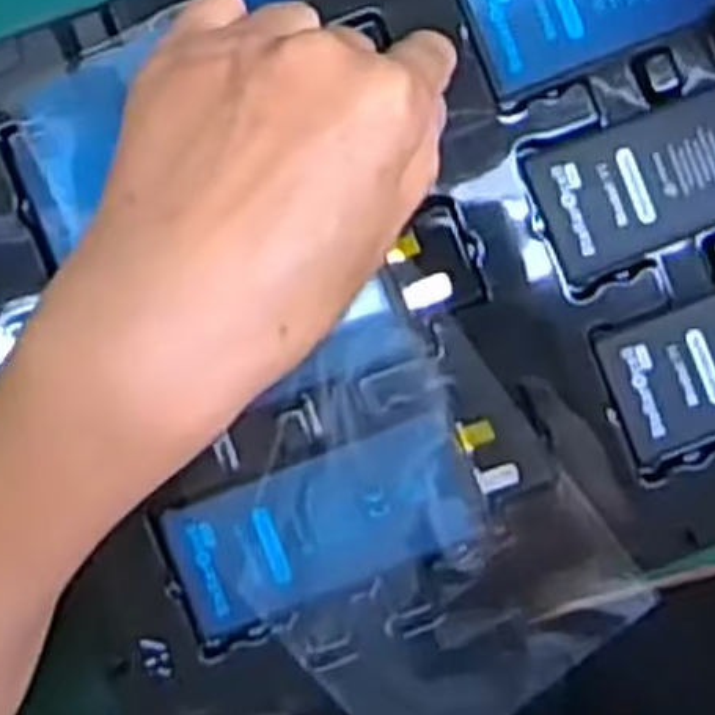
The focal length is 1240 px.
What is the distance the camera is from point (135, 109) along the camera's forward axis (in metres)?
0.307

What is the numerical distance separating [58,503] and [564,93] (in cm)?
19.7

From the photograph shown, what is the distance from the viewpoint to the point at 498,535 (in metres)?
0.397

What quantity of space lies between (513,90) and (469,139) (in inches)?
0.83

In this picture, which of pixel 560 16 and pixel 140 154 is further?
pixel 560 16

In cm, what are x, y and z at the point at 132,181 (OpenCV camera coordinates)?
(-5.3, -4.2, 29.4)

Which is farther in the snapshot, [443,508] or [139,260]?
[443,508]

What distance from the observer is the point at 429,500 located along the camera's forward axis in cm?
39.5

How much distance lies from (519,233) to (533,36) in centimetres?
6.3

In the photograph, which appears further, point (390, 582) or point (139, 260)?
point (390, 582)

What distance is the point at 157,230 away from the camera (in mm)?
286

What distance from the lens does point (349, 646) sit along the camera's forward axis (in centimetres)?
39.9

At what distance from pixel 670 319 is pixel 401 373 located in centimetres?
8.8

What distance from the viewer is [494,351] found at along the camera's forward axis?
1.286ft

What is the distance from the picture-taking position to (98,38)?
15.28 inches

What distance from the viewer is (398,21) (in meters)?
0.381

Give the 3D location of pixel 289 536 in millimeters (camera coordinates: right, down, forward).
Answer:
(-21, 56, 399)

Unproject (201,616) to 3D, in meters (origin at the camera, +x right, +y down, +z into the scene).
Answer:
(-0.048, 0.081, 0.401)

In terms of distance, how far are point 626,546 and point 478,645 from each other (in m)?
0.056

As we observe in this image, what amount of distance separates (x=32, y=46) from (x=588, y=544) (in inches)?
9.27

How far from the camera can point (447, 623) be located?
0.393m
